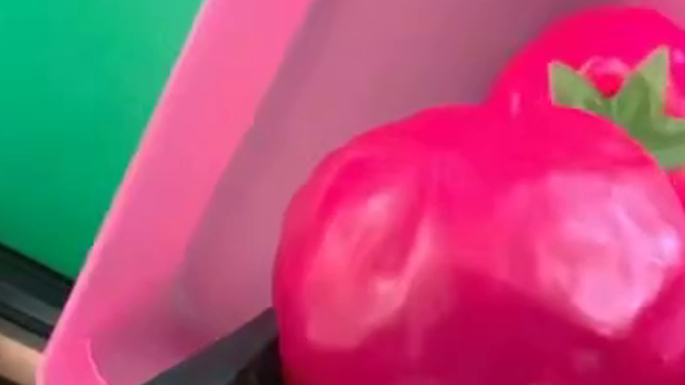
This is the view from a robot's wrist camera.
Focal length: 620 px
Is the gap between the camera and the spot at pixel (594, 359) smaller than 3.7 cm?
No.
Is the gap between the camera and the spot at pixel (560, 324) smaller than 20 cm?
Yes.
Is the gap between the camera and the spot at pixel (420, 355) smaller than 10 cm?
Yes.
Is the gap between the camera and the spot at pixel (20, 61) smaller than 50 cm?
Yes.
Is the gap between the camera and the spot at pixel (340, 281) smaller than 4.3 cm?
No.
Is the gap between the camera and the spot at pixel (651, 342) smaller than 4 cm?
No.
